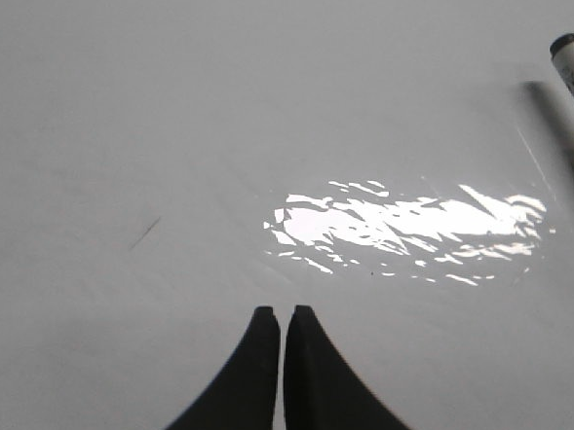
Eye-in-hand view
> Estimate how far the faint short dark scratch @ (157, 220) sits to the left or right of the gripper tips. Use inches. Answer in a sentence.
Lining my fingers up with the faint short dark scratch @ (157, 220) takes a sideways move of 2.0 inches to the left.
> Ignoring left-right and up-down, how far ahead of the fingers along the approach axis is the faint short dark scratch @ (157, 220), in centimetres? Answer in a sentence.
Looking down the gripper's axis, the fingertips are behind the faint short dark scratch @ (157, 220) by 8.7 centimetres.
